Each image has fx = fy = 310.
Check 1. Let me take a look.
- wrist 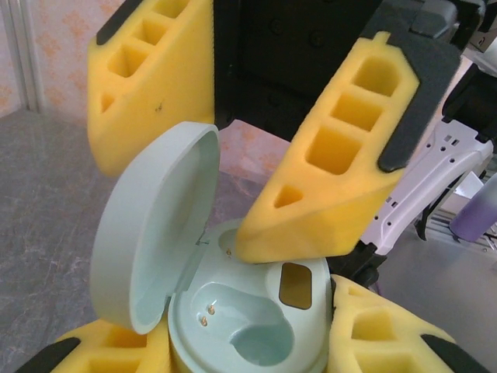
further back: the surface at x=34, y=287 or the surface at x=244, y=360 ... The surface at x=34, y=287
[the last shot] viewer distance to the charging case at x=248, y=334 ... 0.07 metres
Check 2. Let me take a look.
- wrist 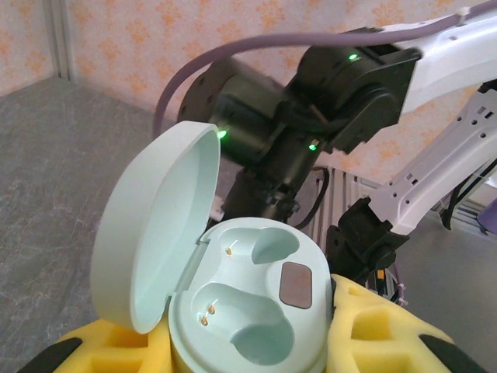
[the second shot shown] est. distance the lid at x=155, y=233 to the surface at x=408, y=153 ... 0.75 metres
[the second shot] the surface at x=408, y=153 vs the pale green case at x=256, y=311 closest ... The pale green case at x=256, y=311
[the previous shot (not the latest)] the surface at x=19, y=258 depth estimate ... 0.44 metres
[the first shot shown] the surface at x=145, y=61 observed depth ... 0.09 metres
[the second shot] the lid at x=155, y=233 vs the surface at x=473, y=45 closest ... The lid at x=155, y=233
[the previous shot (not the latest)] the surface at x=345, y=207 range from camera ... 0.07 metres
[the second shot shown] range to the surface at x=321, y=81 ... 0.23 metres
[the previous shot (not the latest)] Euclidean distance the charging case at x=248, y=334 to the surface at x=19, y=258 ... 0.50 metres
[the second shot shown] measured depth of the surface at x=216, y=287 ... 0.08 metres
